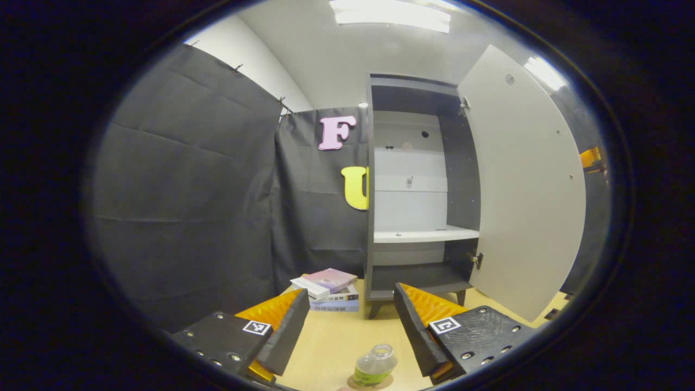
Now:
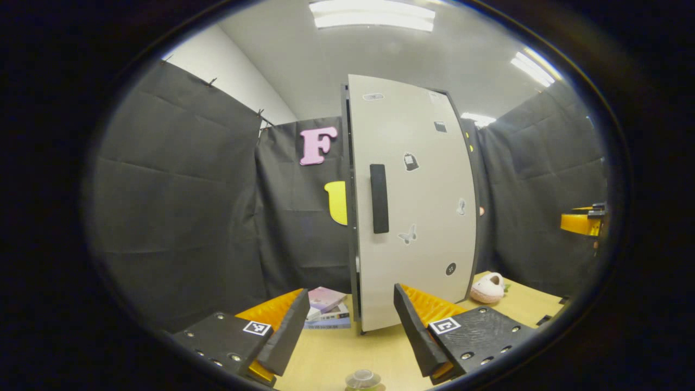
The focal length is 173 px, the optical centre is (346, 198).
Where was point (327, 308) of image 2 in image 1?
[336, 289]
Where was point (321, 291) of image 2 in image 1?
[330, 272]
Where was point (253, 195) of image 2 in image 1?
[270, 176]
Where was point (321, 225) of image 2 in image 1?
[336, 208]
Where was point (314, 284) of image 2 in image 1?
[323, 266]
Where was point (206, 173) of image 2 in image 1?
[226, 150]
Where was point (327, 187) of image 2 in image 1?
[343, 171]
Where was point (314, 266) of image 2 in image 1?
[325, 249]
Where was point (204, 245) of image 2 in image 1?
[217, 220]
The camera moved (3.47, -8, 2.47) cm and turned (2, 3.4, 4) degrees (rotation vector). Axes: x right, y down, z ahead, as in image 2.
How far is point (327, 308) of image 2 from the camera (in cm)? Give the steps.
Same point in image 1: (336, 289)
Lens distortion: too large to triangulate
Depth ~ 58.6 cm
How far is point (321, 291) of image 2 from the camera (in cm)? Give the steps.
Same point in image 1: (330, 272)
Lens distortion: too large to triangulate
Depth ~ 74.0 cm
